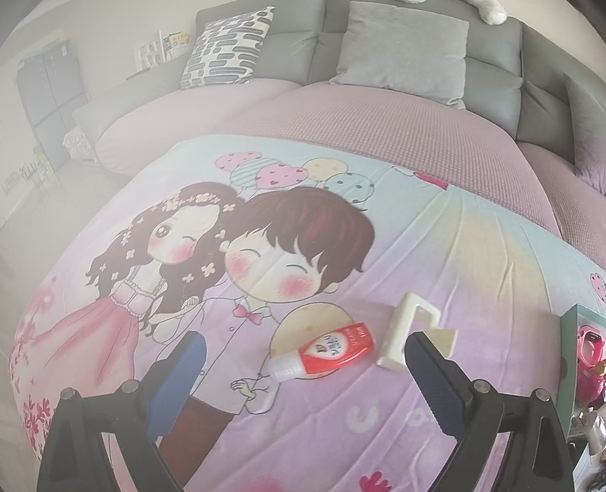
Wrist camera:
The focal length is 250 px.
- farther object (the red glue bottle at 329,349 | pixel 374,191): Pixel 374,191.
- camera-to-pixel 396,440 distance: 12.2cm.
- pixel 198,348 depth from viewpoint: 10.0cm.
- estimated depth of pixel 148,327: 18.2cm.
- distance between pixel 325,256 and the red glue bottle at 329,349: 8.8cm.
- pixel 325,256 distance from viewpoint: 22.0cm.
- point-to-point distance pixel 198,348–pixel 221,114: 64.1cm.
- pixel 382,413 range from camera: 13.7cm.
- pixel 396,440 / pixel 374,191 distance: 24.8cm.
